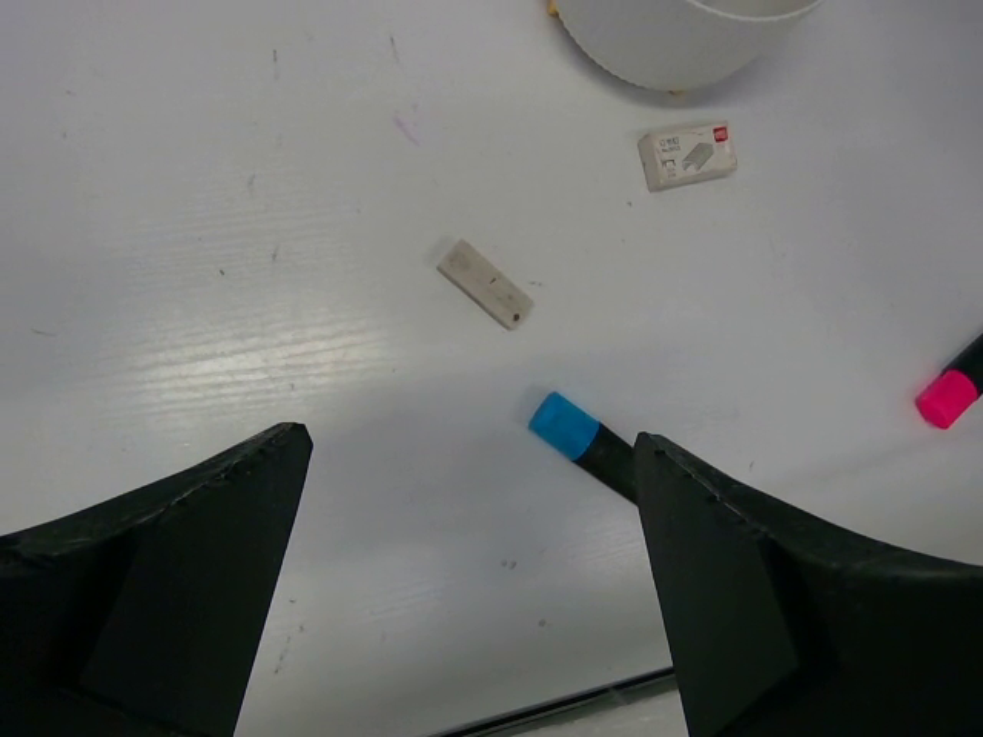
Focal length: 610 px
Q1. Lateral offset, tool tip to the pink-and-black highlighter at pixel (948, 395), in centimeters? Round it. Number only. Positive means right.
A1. +31

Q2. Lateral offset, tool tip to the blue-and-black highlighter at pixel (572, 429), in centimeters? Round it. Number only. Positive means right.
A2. +5

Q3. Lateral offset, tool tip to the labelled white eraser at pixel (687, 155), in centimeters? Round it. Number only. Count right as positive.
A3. +12

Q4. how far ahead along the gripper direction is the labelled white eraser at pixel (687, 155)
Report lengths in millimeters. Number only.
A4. 243

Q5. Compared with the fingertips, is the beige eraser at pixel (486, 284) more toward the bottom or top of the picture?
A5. Top

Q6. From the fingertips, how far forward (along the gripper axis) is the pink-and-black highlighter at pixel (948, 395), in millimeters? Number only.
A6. 160

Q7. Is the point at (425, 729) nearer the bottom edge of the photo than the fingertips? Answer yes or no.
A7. Yes

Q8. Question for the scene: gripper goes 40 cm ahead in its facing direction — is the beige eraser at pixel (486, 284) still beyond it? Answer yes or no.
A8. No

